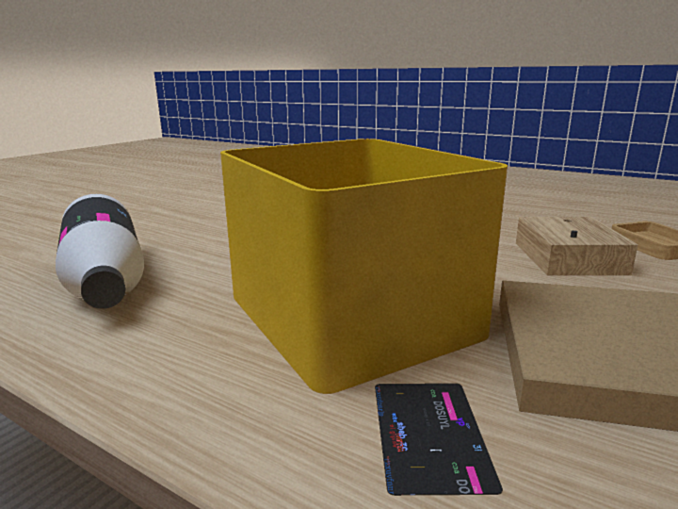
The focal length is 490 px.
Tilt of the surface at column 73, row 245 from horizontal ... 45°
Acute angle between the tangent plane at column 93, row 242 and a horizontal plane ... 29°
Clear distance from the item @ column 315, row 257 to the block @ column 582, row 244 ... 128 mm
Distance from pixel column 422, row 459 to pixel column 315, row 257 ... 117 mm
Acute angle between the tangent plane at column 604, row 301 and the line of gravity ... 90°
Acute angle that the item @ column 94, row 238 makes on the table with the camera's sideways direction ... 64°
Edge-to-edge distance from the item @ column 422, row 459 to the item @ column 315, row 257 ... 6 mm
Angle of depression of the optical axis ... 20°
